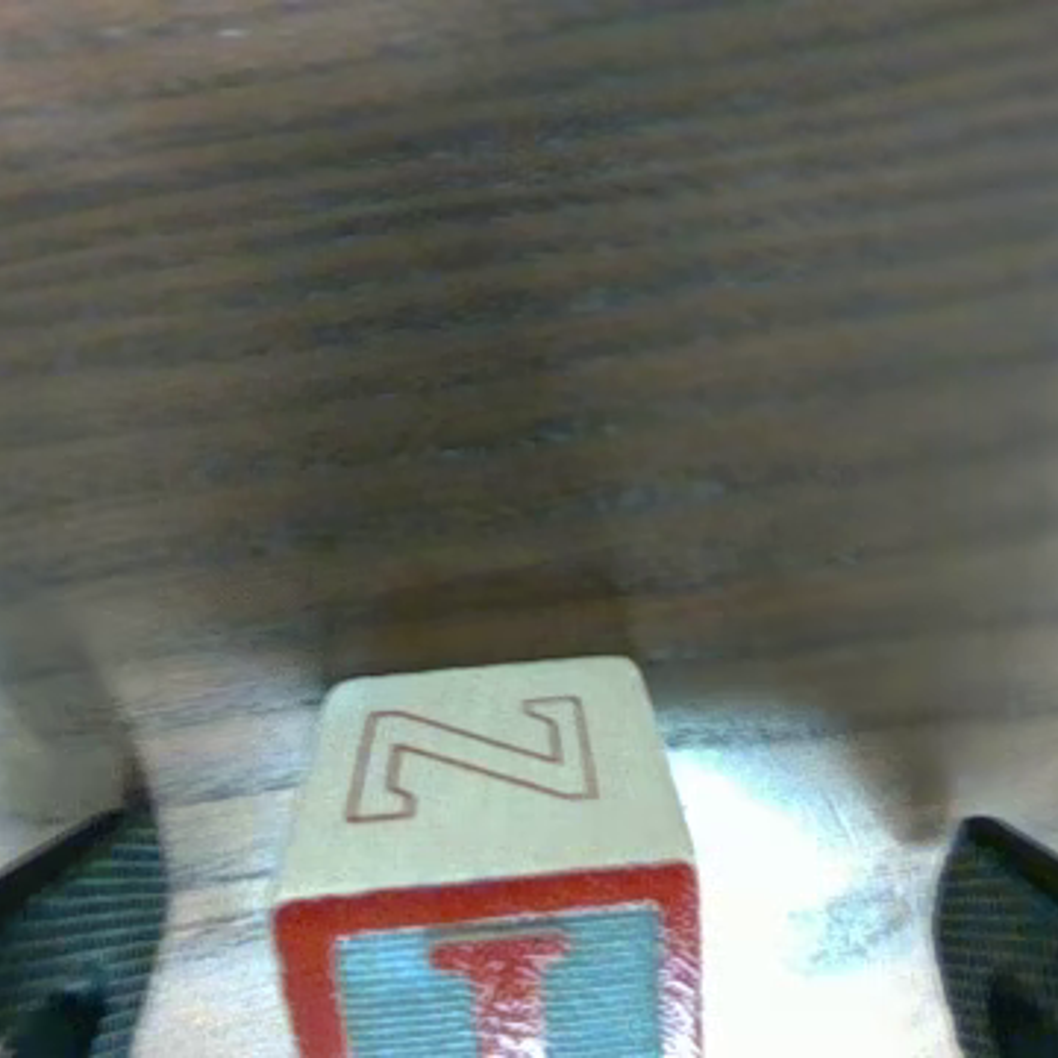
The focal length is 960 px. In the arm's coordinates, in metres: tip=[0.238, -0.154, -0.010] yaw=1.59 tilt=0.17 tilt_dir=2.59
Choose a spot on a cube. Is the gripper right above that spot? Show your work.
Cube: at (486, 900)
Going straight down, the gripper lands at: (528, 840)
Offset right in the image: about -0.006 m
Offset up in the image: about 0.018 m (measured parallel to the ground, though from here the point appears below the landing spot)
Image right, in the arm's axes = (cos(yaw), sin(yaw)) = (cos(1.59), sin(1.59)) = (-0.019, 1.000)
Image up, in the arm's axes = (-sin(yaw), cos(yaw)) = (-1.000, -0.019)
Move = offset right * image right + offset up * image up = -0.006 * (-0.019, 1.000) + 0.018 * (-1.000, -0.019) = (-0.018, -0.006) m
New position = tip + move = (0.238, -0.154) + (-0.018, -0.006) = (0.220, -0.160) m
Length of the move = sqrt((-0.018)^2 + (-0.006)^2) = 0.019 m
Lined up (within 0.02 m)? 0.019 < 0.02, so yes
